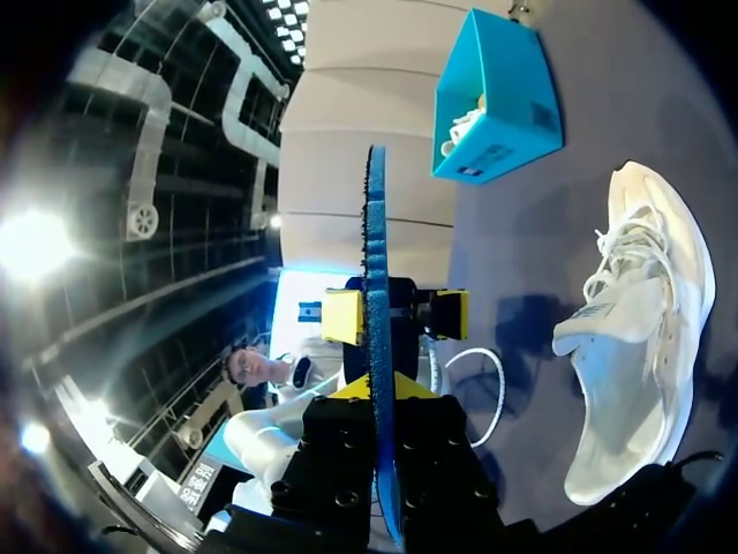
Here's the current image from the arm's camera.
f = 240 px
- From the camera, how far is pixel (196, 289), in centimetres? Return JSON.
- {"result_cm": 418.7}
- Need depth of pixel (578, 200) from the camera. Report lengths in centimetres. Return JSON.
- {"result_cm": 24.1}
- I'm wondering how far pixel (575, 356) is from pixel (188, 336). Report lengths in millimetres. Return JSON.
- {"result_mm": 6076}
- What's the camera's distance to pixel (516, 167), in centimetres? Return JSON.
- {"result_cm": 40.3}
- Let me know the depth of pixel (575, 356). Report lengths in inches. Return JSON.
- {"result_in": 5.1}
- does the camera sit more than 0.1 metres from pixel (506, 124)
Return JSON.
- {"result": true}
